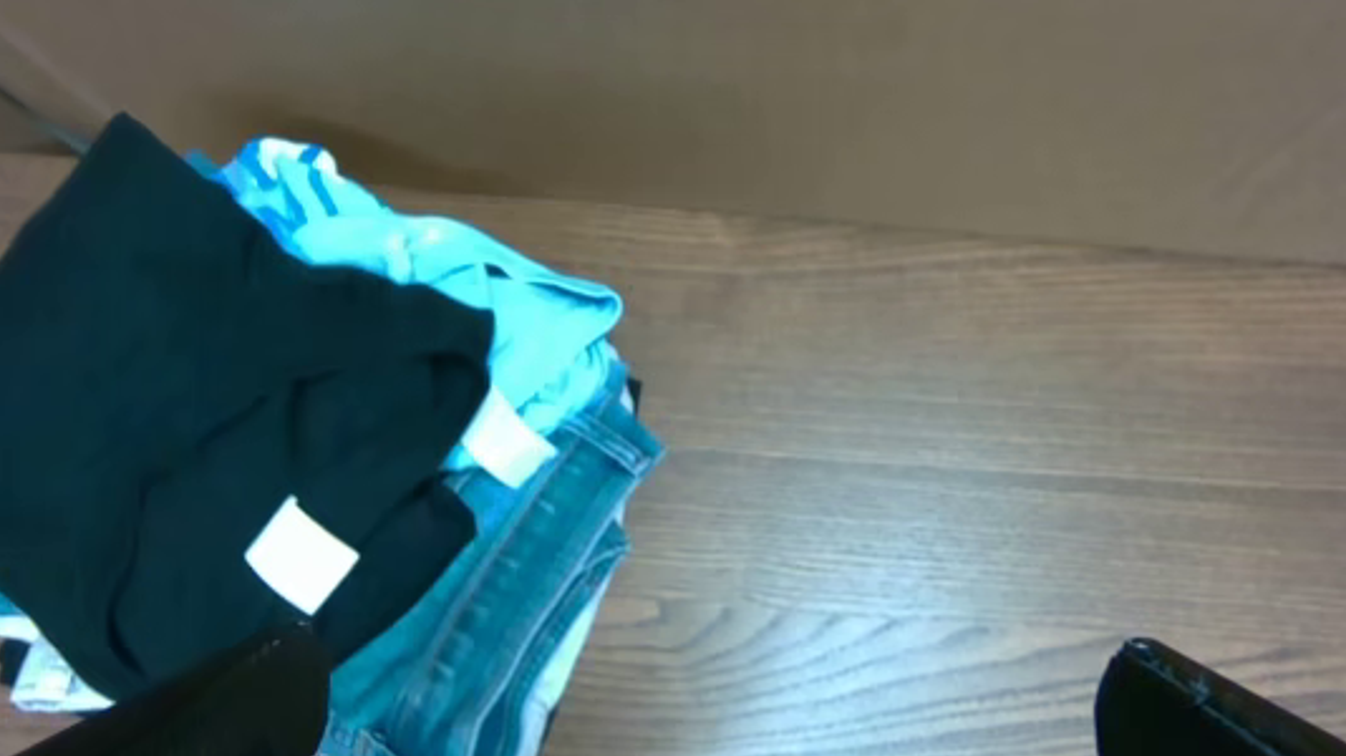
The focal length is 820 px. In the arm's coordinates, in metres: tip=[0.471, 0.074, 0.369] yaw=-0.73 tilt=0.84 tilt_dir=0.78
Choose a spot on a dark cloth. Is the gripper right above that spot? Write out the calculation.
Dark cloth: at (170, 376)
Spot straight below the gripper: (662, 694)
Offset right in the picture ≈ -0.194 m
Offset up in the picture ≈ 0.108 m
Picture right, in the arm's axes = (cos(yaw), sin(yaw)) = (cos(-0.73), sin(-0.73)) = (0.745, -0.667)
Picture up, in the arm's axes = (-sin(yaw), cos(yaw)) = (0.667, 0.745)
Move = offset right · picture right + offset up · picture up = -0.194 · (0.745, -0.667) + 0.108 · (0.667, 0.745) = (-0.072, 0.210) m
Target = tip + move = (0.471, 0.074) + (-0.072, 0.210) = (0.399, 0.284) m
Distance to move = √((-0.072)² + 0.210²) = 0.222 m
Lined up (within 0.02 m)? 0.222 ≥ 0.02, so no
